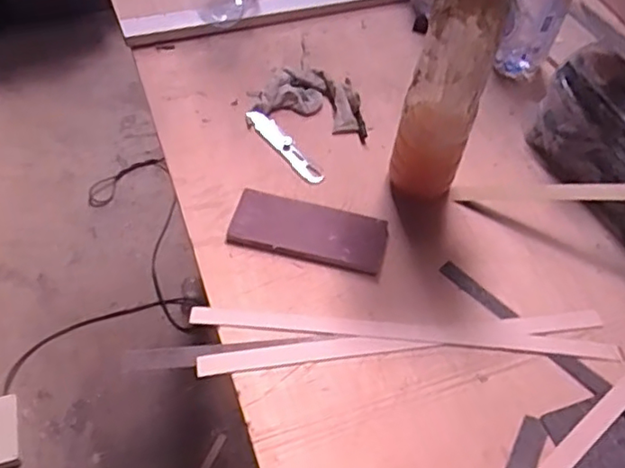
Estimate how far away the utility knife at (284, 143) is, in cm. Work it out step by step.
Opposite edges: (248, 111), (322, 181)
True size parallel to the image plane: about 13.8 cm
Apparent size = sqrt((322 - 248)^2 + (181 - 111)^2) = 102 px
Focal length: about 620 px
Distance = focal length * true size / apparent size = 620 * 13.8 / 102 = 83.9 cm
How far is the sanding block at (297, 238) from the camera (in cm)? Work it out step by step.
Opposite edges: (232, 215), (385, 250)
True size parallel to the image plane: about 19.0 cm
Apparent size = sqrt((385 - 232)^2 + (250 - 215)^2) = 157 px
Distance = focal length * true size / apparent size = 620 * 19.0 / 157 = 75.0 cm
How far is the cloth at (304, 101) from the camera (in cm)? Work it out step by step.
Opposite edges: (250, 95), (366, 128)
True size parallel to the image plane: about 17.4 cm
Apparent size = sqrt((366 - 250)^2 + (128 - 95)^2) = 121 px
Distance = focal length * true size / apparent size = 620 * 17.4 / 121 = 89.2 cm
